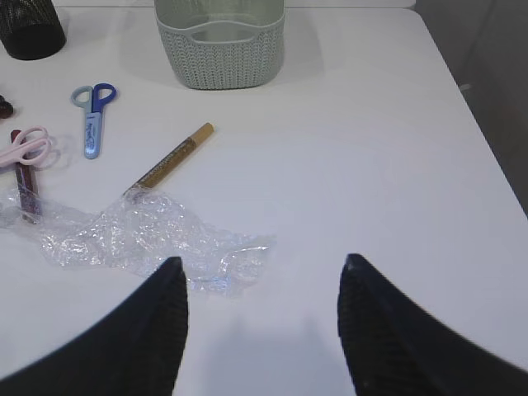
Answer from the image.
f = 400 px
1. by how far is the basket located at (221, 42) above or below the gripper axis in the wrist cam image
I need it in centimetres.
up 2.8
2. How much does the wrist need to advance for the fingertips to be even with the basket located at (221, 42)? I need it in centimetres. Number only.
38.4
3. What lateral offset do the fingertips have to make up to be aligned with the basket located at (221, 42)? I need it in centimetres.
left 3.8
